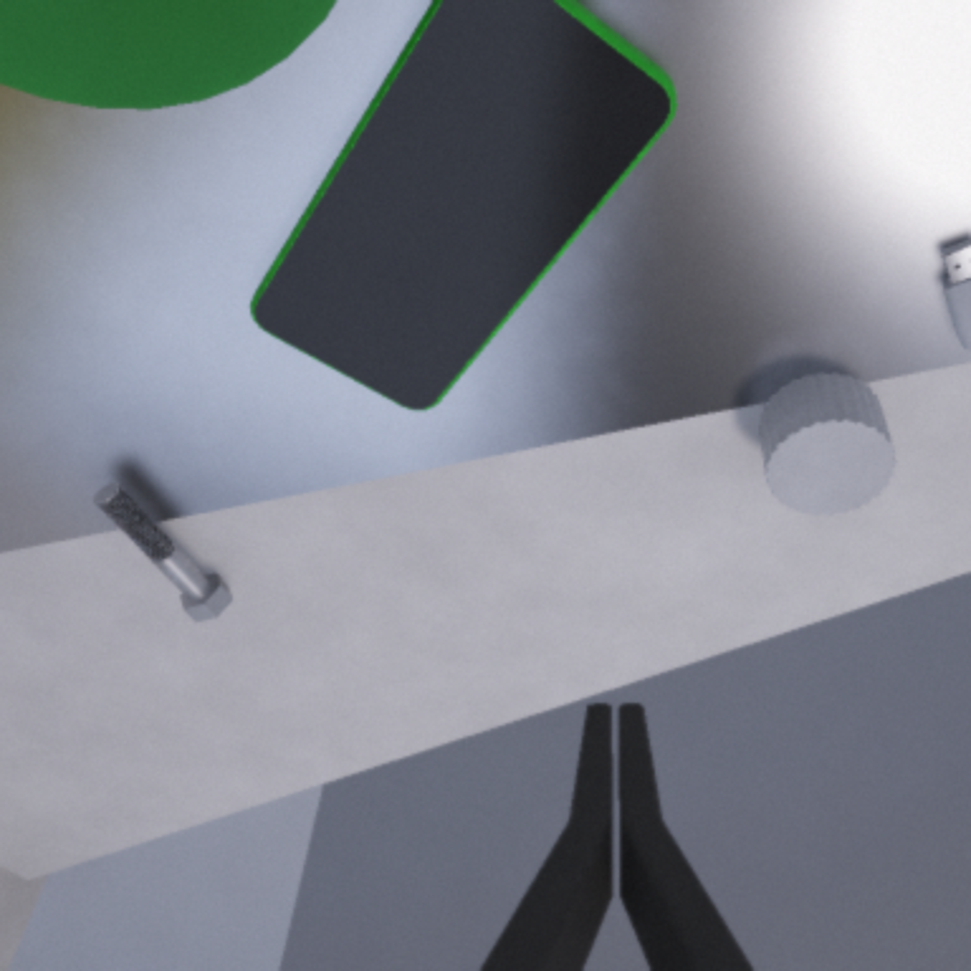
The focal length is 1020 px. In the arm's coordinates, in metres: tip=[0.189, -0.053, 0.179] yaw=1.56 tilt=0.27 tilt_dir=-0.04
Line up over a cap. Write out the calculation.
Cap: pixel (825, 446)
Spot straight below the gripper: (617, 160)
Error right in the image: about 0.074 m
Error up in the image: about -0.100 m
Image right, in the arm's axes = (cos(yaw), sin(yaw)) = (cos(1.56), sin(1.56)) = (0.011, 1.000)
Image up, in the arm's axes = (-sin(yaw), cos(yaw)) = (-1.000, 0.011)
Move = error right * image right + error up * image up = 0.074 * (0.011, 1.000) + (-0.100) * (-1.000, 0.011) = (0.101, 0.073) m
New position = tip + move = (0.189, -0.053) + (0.101, 0.073) = (0.290, 0.020) m
Distance to move = sqrt(0.101^2 + 0.073^2) = 0.125 m
Lined up before the move (within 0.02 m)? 0.125 >= 0.02, so no
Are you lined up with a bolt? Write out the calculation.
Bolt: pixel (165, 555)
Spot straight below the gripper: (617, 160)
Error right in the image: about -0.193 m
Error up in the image: about -0.172 m
Image right, in the arm's axes = (cos(yaw), sin(yaw)) = (cos(1.56), sin(1.56)) = (0.011, 1.000)
Image up, in the arm's axes = (-sin(yaw), cos(yaw)) = (-1.000, 0.011)
Move = error right * image right + error up * image up = -0.193 * (0.011, 1.000) + (-0.172) * (-1.000, 0.011) = (0.170, -0.195) m
New position = tip + move = (0.189, -0.053) + (0.170, -0.195) = (0.359, -0.248) m
Distance to move = sqrt(0.170^2 + (-0.195)^2) = 0.259 m
Lined up (within 0.02 m)? 0.259 >= 0.02, so no
